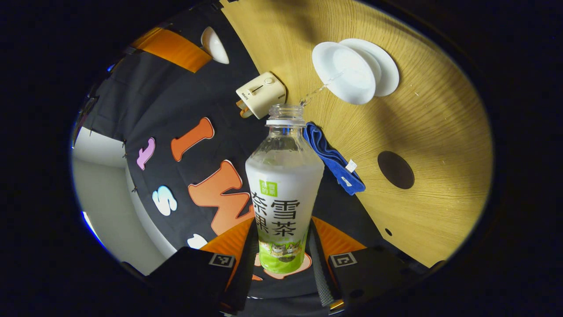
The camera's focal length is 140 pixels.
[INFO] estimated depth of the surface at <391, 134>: 0.16 m
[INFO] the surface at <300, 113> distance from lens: 0.09 m
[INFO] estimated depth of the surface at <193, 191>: 0.62 m
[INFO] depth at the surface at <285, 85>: 0.43 m
